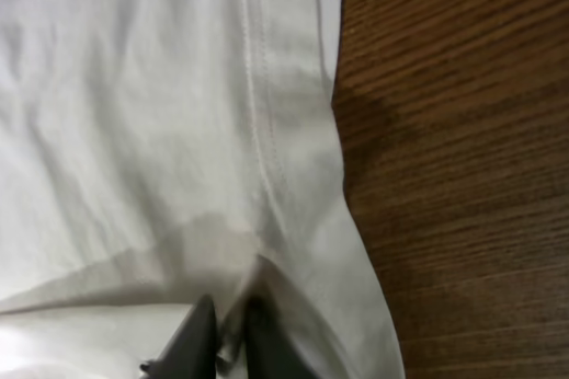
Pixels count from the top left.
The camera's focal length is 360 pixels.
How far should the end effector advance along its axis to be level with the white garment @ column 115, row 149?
I'd say 7.0 centimeters.
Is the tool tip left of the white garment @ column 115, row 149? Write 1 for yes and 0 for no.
0
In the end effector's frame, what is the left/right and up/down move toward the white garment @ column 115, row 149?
The gripper should go 5.2 centimeters left and 2.1 centimeters up.
